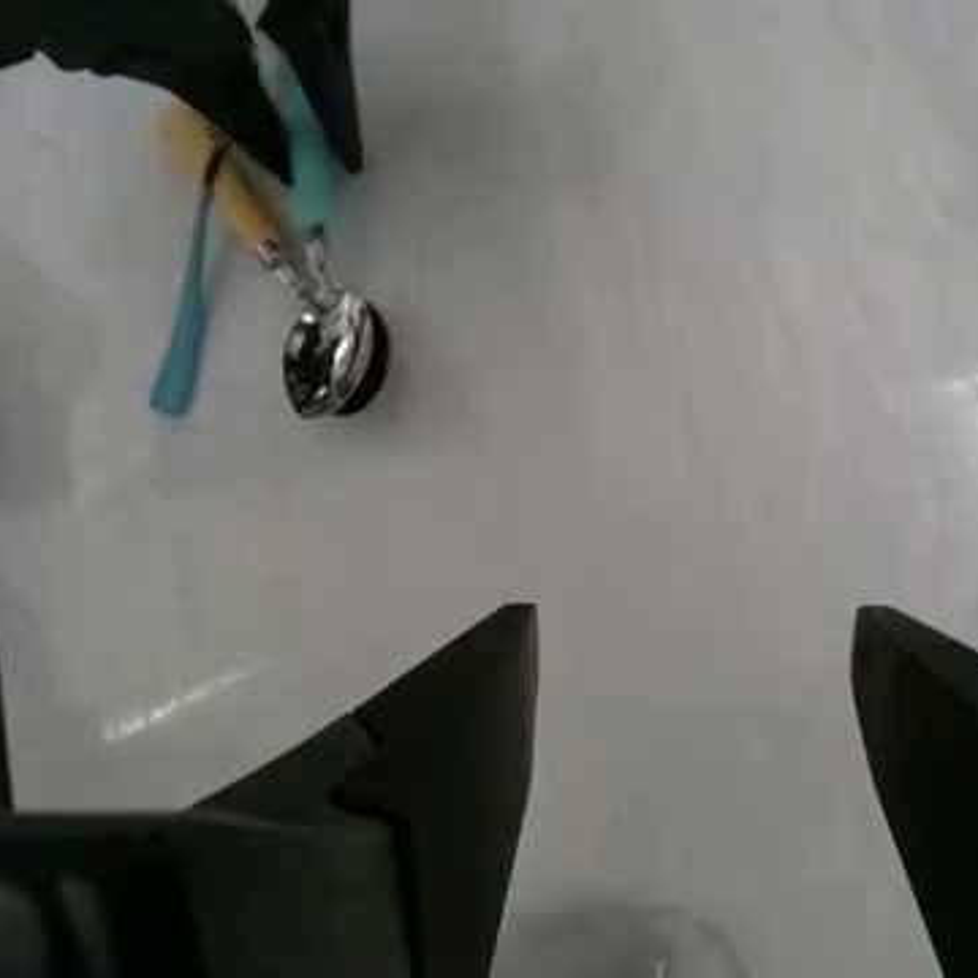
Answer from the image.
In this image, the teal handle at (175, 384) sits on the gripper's left.
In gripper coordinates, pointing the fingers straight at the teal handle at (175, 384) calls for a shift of 19 centimeters to the left and 3 centimeters down.
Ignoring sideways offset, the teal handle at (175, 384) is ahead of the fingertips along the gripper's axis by 26 centimeters.
